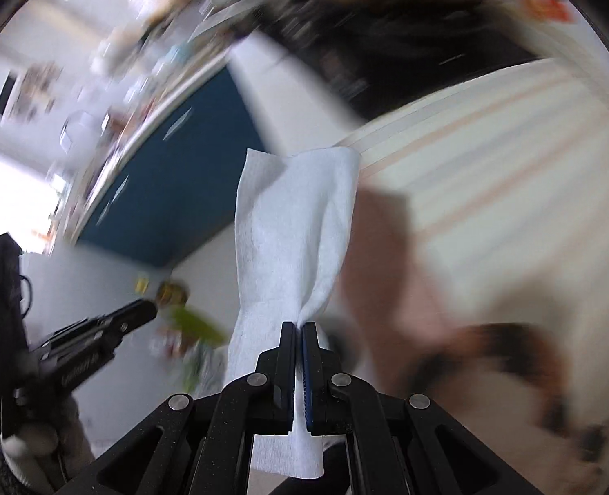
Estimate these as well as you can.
* **white tissue visible:** yes
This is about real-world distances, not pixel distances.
* **Euclidean the point at (342, 173)–the point at (219, 386):** 126.3 centimetres
